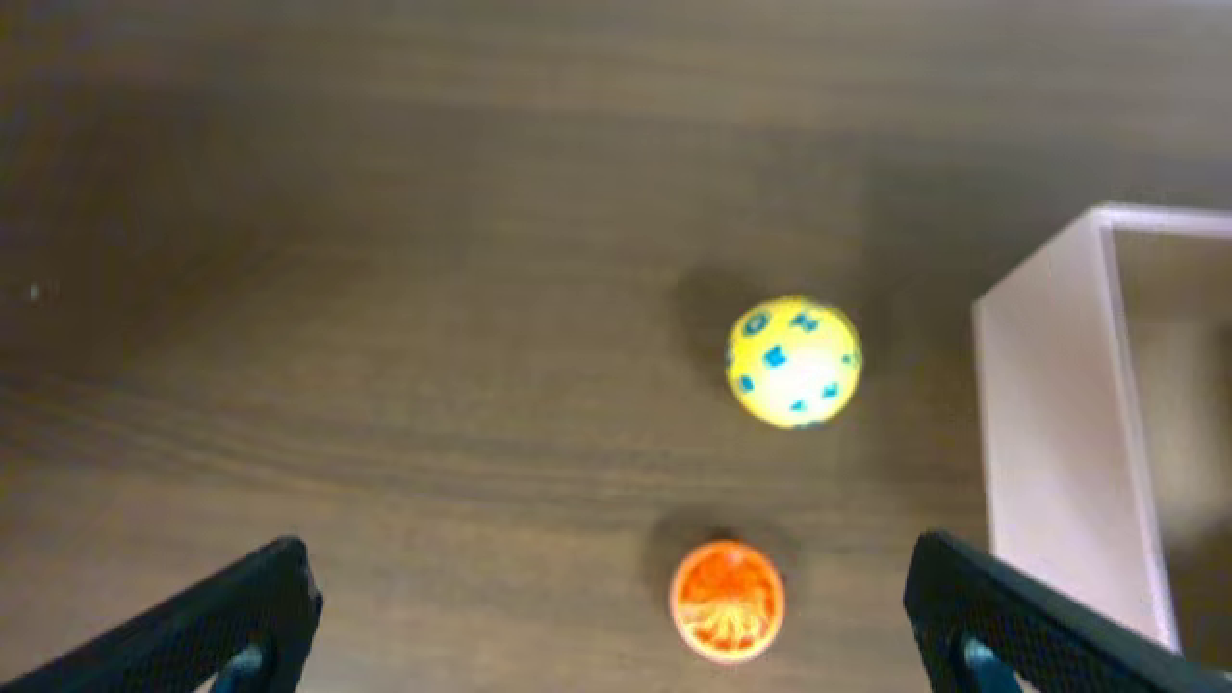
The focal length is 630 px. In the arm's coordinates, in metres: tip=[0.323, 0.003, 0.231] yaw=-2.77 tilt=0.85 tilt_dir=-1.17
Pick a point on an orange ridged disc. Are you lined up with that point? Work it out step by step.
Orange ridged disc: at (728, 599)
Spot straight below the gripper: (629, 597)
Offset right in the image ≈ 0.046 m
Offset up in the image ≈ -0.002 m
Image right, in the arm's axes = (cos(yaw), sin(yaw)) = (cos(-2.77), sin(-2.77)) = (-0.932, -0.363)
Image up, in the arm's axes = (-sin(yaw), cos(yaw)) = (0.363, -0.932)
Move = offset right × image right + offset up × image up = 0.046 × (-0.932, -0.363) + (-0.002) × (0.363, -0.932) = (-0.044, -0.015) m
Goal = tip + move = (0.323, 0.003) + (-0.044, -0.015) = (0.279, -0.012) m
Length of the move = √((-0.044)² + (-0.015)²) = 0.046 m
Lined up (within 0.02 m)? 0.046 ≥ 0.02, so no
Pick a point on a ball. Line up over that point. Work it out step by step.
Ball: at (794, 343)
Spot straight below the gripper: (629, 597)
Offset right in the image ≈ 0.079 m
Offset up in the image ≈ 0.111 m
Image right, in the arm's axes = (cos(yaw), sin(yaw)) = (cos(-2.77), sin(-2.77)) = (-0.932, -0.363)
Image up, in the arm's axes = (-sin(yaw), cos(yaw)) = (0.363, -0.932)
Move = offset right × image right + offset up × image up = 0.079 × (-0.932, -0.363) + 0.111 × (0.363, -0.932) = (-0.033, -0.132) m
Goal = tip + move = (0.323, 0.003) + (-0.033, -0.132) = (0.290, -0.129) m
Length of the move = √((-0.033)² + (-0.132)²) = 0.136 m
Already lined up (within 0.02 m)? 0.136 ≥ 0.02, so no
